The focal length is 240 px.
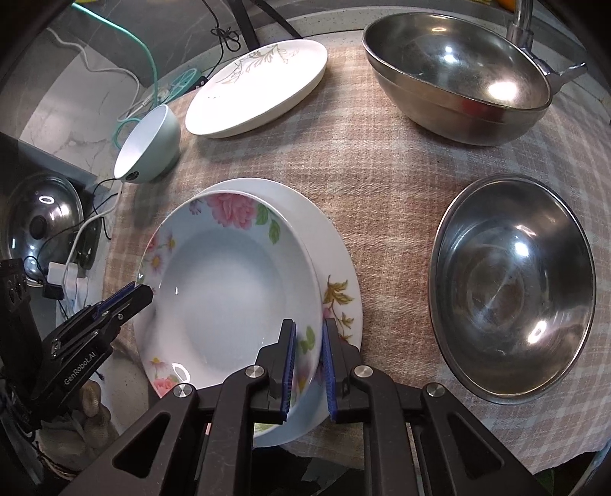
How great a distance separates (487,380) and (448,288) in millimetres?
56

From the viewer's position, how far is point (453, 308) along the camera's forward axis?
0.384 feet

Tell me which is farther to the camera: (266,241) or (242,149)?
(242,149)

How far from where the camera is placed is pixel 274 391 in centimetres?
7.1

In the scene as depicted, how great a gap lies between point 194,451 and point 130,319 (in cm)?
27.1

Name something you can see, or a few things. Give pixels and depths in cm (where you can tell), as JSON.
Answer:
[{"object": "wider white plate", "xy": [339, 289], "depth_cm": 13.0}, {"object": "large steel bowl", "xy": [454, 72]}, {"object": "pot lid", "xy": [41, 217]}, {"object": "mint bowl", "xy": [149, 147], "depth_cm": 18.8}, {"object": "oval white plate", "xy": [256, 88], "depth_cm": 23.0}, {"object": "deep floral plate", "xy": [225, 301], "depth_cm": 16.7}]

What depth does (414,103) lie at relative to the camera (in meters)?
0.11

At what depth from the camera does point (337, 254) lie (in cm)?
13.2

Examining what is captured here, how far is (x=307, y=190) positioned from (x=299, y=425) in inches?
6.56

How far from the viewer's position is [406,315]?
0.14 metres

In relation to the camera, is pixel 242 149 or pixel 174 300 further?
pixel 242 149

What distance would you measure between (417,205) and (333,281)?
0.08 meters

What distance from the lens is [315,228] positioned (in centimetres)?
13.7

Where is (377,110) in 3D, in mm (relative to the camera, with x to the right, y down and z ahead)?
(61, -134, 166)

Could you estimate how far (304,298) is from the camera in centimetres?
12.8

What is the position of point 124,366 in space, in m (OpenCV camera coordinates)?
(-0.300, 0.167, 0.275)

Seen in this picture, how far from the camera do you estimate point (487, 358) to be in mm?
99

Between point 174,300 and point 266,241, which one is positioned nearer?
point 266,241
